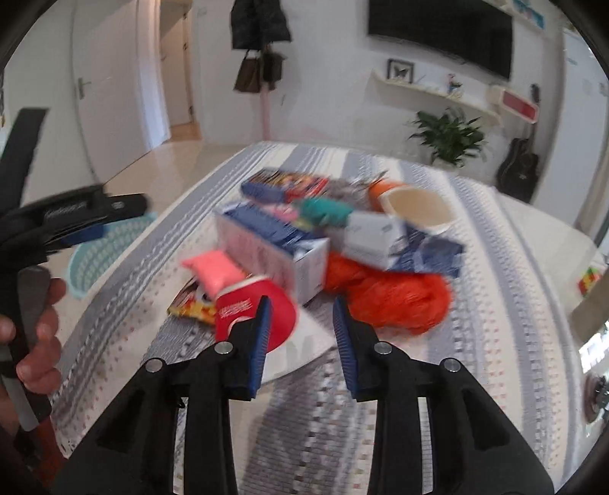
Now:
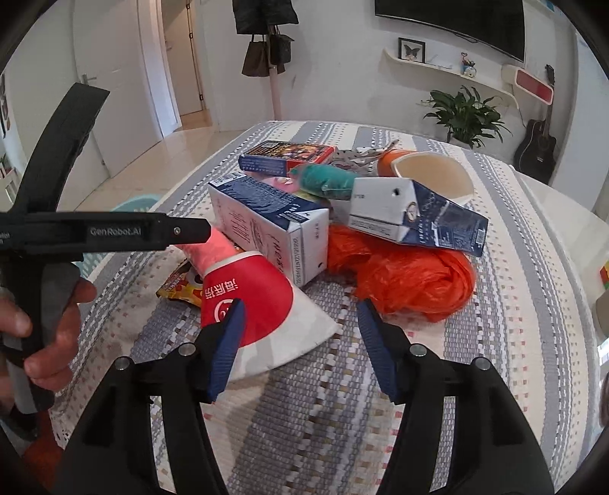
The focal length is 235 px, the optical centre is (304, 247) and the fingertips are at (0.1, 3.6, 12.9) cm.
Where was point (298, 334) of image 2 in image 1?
[301, 346]
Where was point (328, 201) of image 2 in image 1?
[324, 229]
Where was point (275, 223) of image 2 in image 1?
[281, 252]
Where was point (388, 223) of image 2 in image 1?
[378, 253]
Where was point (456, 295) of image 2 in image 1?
[434, 312]
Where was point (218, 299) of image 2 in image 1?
[232, 318]
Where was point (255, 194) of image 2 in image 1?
[260, 223]
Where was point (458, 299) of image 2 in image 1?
[436, 315]
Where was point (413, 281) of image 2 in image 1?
[398, 301]
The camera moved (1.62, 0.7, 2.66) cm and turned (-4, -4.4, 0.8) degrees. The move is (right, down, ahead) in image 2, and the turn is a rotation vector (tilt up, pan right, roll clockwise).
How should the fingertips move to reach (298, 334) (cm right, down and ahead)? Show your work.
In image 1: (301, 346)
Lens distortion: small
Without the rotation = (301, 346) rotated by (4, 4.4, -0.8) degrees = (320, 327)
Shift in x = 320 - 298 = 22 px
Pixels from centre = 320 - 304 = 16 px
Depth = (focal length * move right - pixels from centre * move ahead) / shift = (235 * 1.62 - 16 * 2.66) / 22 = (380.7 - 42.56) / 22 = 338.14 / 22 = 15.4 cm
Right of the camera: about -0.4 cm
Down from the camera: about 6.0 cm
Offset = (right, down, depth) - fingertips = (-0.4, 6.0, 15.4) - (0.1, 3.6, 12.9) = (-0.5, 2.4, 2.5) cm
Between the fingers? no
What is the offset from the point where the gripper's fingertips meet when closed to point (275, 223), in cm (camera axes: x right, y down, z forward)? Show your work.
In image 1: (281, 252)
Lens distortion: small
Without the rotation = (281, 252) rotated by (4, 4.4, -0.8) degrees = (299, 236)
Shift in x = 299 - 275 = 24 px
Pixels from centre = 299 - 304 = -5 px
Depth = (focal length * move right - pixels from centre * move ahead) / shift = (235 * 1.62 - (-5) * 2.66) / 24 = (380.7 - (-13.3)) / 24 = 394 / 24 = 16.4 cm
Right of the camera = (x - centre x) * depth / focal length = (275 - 304) * 16.4 / 235 = -2.0 cm
Down from the camera = (y - centre y) * depth / focal length = (223 - 247) * 16.4 / 235 = -1.7 cm
Offset = (right, down, depth) - fingertips = (-2.0, -1.7, 16.4) - (0.1, 3.6, 12.9) = (-2.1, -5.3, 3.5) cm
Between the fingers? no
